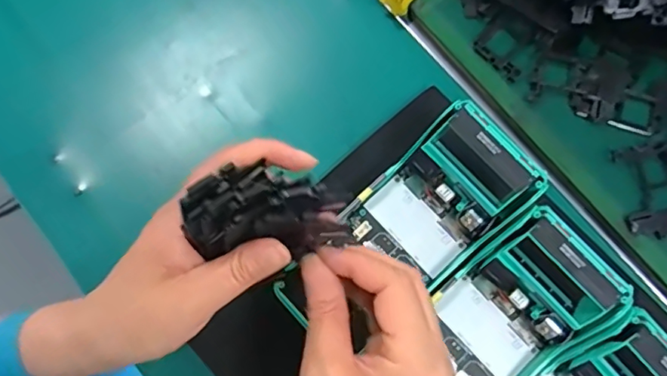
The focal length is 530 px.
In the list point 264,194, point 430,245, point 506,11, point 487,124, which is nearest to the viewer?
point 264,194

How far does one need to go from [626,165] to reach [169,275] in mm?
313

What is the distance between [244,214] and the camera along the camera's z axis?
9.55 inches

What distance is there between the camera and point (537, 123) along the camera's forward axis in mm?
385

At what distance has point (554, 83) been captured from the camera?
1.259ft

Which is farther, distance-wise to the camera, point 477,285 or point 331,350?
point 477,285

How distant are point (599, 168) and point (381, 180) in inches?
6.18

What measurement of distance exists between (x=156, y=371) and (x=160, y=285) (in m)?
0.195

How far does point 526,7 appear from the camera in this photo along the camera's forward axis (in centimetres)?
38.8

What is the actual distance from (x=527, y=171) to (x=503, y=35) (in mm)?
138

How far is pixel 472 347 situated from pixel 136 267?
0.213 m

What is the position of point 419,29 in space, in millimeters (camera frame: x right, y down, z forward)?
(67, -123, 416)

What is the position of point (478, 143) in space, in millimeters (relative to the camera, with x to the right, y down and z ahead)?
(86, -26, 315)

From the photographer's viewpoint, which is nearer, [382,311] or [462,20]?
[382,311]

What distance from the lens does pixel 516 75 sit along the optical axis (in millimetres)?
387

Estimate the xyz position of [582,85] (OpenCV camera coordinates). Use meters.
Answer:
(0.180, -0.074, 0.385)

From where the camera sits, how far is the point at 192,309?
251mm

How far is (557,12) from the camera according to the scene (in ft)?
1.251

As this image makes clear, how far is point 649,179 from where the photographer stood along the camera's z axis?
37.1 cm

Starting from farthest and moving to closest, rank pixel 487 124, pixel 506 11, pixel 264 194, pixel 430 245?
1. pixel 506 11
2. pixel 430 245
3. pixel 487 124
4. pixel 264 194

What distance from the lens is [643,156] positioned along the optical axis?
37.4 cm

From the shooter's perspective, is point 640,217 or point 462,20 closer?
point 640,217

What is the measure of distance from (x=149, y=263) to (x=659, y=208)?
0.332 m
